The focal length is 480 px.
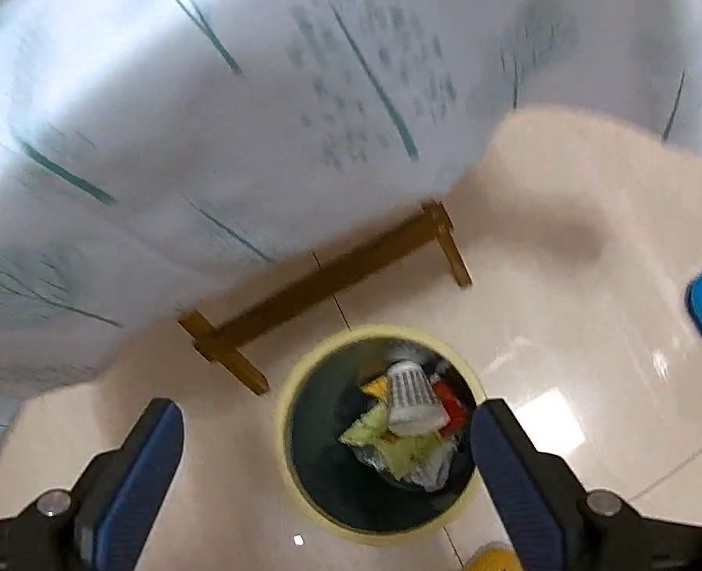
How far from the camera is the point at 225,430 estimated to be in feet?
2.675

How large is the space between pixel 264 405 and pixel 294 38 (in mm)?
718

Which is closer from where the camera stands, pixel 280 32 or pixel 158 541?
pixel 280 32

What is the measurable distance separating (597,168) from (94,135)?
2.605 feet

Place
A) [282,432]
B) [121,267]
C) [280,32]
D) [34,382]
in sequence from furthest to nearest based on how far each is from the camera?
[282,432]
[34,382]
[121,267]
[280,32]

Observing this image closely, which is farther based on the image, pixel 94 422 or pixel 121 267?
pixel 94 422

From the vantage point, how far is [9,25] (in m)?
0.221

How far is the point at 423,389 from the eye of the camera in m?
0.631

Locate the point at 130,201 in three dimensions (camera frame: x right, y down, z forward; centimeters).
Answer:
(-10.5, -4.0, 21.1)

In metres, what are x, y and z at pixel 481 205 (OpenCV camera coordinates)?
(0.223, -0.135, 0.788)

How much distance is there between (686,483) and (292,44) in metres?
0.771

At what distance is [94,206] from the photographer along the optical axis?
7.97 inches

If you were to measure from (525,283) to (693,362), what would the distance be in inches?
12.32

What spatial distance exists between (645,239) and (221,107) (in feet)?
2.406

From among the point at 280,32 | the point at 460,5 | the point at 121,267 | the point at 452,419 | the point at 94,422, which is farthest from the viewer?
the point at 94,422

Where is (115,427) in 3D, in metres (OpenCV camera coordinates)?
(-0.489, 0.301, 0.889)

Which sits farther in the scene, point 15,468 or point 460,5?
point 15,468

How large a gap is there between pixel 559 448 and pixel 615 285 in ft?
0.878

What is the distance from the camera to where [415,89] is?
0.222 meters

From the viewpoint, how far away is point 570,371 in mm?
669

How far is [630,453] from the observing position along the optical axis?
60.2cm

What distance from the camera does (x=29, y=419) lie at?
38.58 inches

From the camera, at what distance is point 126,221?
22.2 centimetres
